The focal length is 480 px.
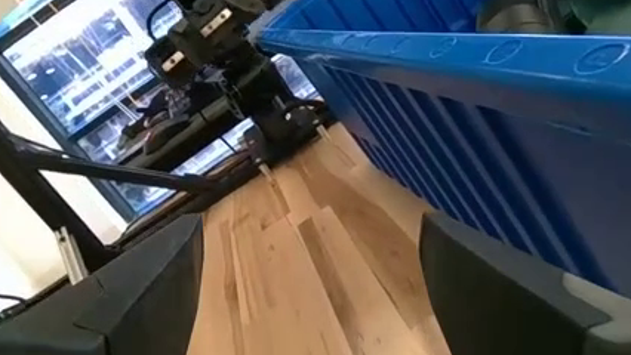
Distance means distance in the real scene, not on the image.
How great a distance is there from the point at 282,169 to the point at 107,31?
10.909ft

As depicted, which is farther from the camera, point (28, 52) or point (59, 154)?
point (28, 52)

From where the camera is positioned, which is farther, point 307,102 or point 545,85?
point 307,102

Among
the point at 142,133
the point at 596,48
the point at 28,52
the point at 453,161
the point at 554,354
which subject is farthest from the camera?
the point at 28,52

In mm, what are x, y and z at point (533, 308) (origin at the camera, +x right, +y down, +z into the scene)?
(30, 18, 71)

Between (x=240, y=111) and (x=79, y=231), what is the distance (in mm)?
336

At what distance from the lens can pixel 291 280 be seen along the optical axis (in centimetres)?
48.9

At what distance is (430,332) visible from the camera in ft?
1.147

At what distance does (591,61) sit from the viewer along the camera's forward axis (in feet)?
0.364

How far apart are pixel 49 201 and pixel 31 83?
11.129 feet

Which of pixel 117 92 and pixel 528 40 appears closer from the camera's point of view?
pixel 528 40

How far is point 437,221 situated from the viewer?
0.337ft

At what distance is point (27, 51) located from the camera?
3429 millimetres

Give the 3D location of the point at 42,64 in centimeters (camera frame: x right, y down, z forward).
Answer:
(-211.5, -87.4, 348.1)

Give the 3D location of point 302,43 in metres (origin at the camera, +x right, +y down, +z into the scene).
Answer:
(-0.009, -0.093, 0.329)

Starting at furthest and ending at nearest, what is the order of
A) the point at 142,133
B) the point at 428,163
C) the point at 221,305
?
the point at 142,133 > the point at 221,305 > the point at 428,163

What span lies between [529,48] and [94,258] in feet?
2.608

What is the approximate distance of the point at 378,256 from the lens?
1.470ft

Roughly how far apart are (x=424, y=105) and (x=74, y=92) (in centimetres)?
393.0

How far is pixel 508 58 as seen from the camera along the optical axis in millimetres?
136

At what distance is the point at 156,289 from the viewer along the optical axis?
7.3cm

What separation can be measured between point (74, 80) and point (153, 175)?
332.9 centimetres

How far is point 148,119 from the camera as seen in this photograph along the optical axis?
4.470 ft
